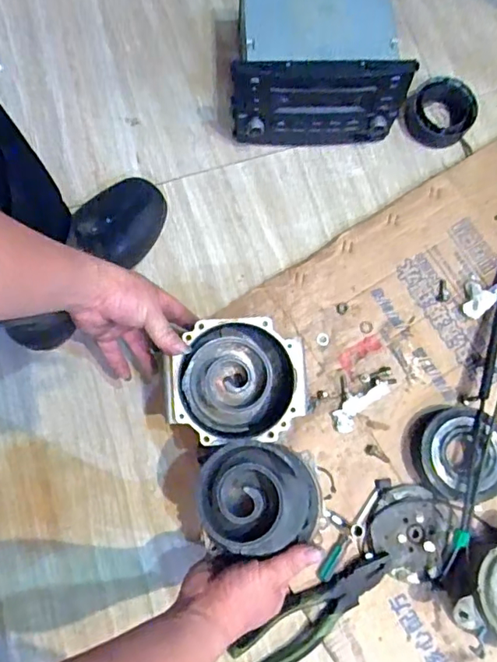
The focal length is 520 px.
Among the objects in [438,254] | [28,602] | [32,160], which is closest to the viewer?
[32,160]

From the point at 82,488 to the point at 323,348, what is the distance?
0.33m

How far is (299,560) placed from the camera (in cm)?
47.3

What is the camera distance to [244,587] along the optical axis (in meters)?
0.45

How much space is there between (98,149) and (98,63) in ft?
0.42

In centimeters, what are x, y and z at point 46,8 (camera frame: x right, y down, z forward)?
(-27.1, -43.3, 70.1)

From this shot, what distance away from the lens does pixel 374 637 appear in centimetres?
57.2

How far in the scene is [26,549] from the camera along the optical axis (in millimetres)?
588

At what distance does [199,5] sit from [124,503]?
2.310 feet

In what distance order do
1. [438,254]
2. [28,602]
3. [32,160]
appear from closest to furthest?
[32,160], [28,602], [438,254]

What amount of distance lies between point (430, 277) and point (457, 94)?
272mm

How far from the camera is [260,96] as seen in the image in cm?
62.5

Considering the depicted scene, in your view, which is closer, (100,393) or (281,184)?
(100,393)

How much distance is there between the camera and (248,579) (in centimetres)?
45.5

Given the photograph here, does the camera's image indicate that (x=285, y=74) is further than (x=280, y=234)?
No

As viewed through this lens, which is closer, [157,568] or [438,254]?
[157,568]

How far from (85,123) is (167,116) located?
110 mm

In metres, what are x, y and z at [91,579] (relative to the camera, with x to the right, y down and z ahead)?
(-0.176, 0.278, 0.585)

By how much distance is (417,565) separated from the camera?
57.9 cm

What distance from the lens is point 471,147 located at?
0.74 meters

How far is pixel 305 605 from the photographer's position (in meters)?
0.57

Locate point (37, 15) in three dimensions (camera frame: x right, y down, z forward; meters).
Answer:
(-0.284, -0.423, 0.701)

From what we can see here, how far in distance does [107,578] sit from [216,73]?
0.67m
